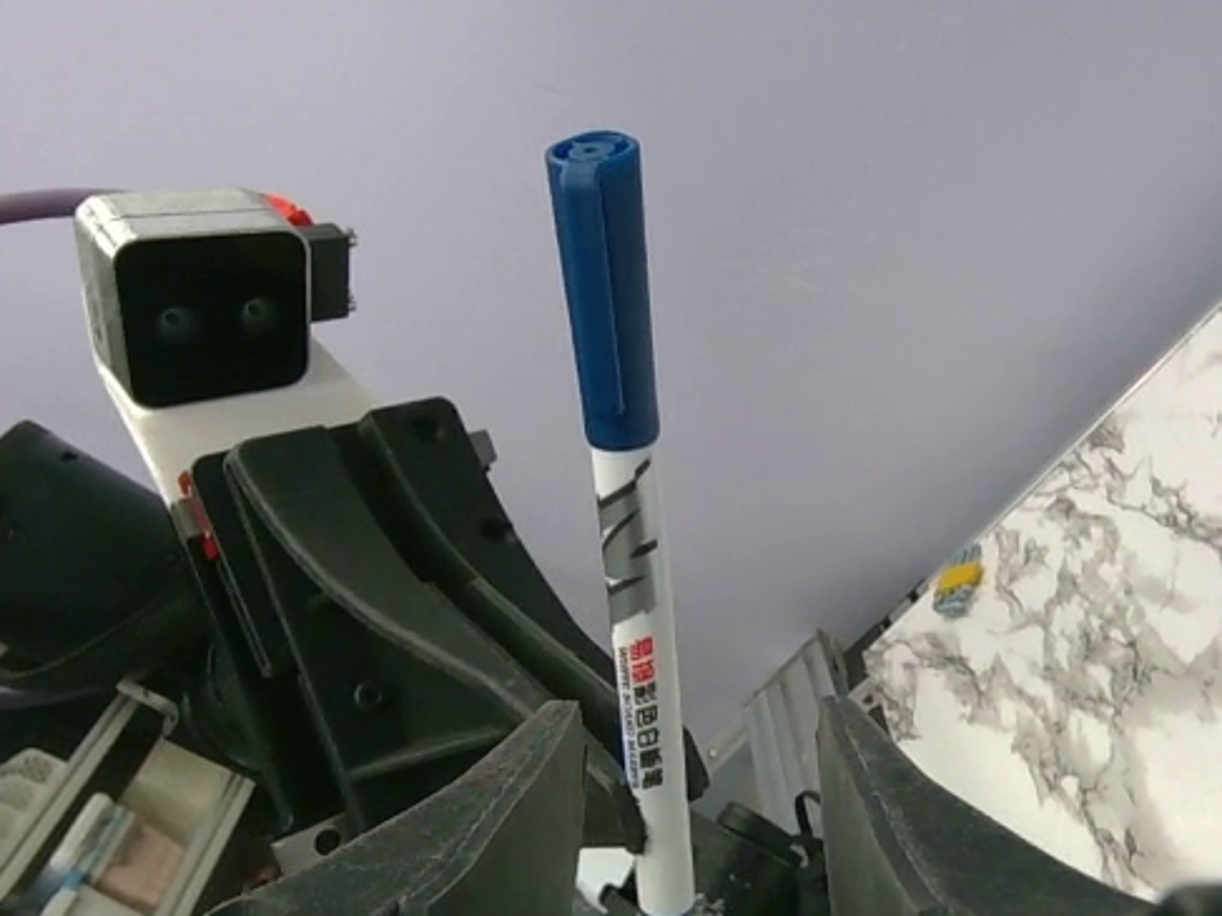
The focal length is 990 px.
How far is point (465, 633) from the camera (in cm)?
19.8
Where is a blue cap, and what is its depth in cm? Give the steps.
Position in the image: (595, 169)
Opposite edges: (591, 134), (617, 449)
Span in the image = √((617 - 591)² + (449 - 134)²) = 316 px
Actual span ≈ 4.1 cm
Depth = focal length × actual span / span in the image = 990 × 4.1 / 316 = 12.8 cm
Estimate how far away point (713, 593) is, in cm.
76.1
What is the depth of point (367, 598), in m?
0.200
